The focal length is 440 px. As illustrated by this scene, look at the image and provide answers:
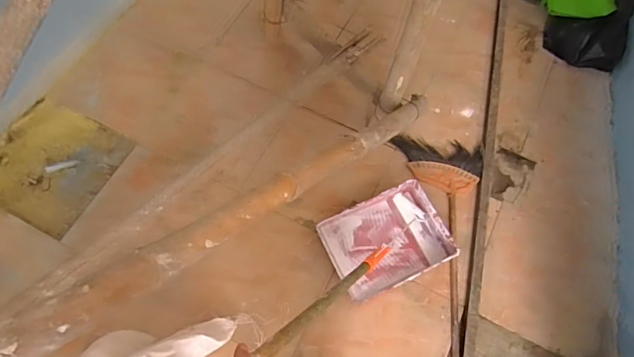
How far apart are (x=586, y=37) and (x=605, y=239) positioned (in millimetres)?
765

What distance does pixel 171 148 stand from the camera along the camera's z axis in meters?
1.587

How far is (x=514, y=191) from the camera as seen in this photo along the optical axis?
1.520 meters

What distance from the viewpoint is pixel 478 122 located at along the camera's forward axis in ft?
5.212

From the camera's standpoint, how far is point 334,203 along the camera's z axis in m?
1.507

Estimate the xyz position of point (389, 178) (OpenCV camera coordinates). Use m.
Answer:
(0.253, -0.001, 1.537)

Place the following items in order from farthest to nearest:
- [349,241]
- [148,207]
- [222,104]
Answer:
[222,104] → [349,241] → [148,207]

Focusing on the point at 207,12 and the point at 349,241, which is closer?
the point at 349,241

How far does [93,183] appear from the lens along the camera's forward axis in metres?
1.501

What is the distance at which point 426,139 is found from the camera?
1.592 meters

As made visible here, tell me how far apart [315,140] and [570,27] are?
3.505 ft

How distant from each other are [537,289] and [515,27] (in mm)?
1048

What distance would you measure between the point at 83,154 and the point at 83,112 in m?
0.161

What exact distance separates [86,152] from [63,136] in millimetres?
101

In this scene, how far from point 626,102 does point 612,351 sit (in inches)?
34.66

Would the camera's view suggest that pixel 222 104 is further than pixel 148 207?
Yes

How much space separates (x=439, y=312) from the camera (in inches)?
52.31

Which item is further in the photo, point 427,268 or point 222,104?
point 222,104

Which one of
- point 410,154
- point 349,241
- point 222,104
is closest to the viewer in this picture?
point 349,241

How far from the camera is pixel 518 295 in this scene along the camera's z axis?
137.7cm

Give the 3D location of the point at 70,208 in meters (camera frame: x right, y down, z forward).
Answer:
(-0.819, 0.101, 1.465)

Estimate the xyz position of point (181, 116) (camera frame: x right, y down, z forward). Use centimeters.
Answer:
(-51.0, -23.1, 165.0)

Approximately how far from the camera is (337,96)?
153.1cm
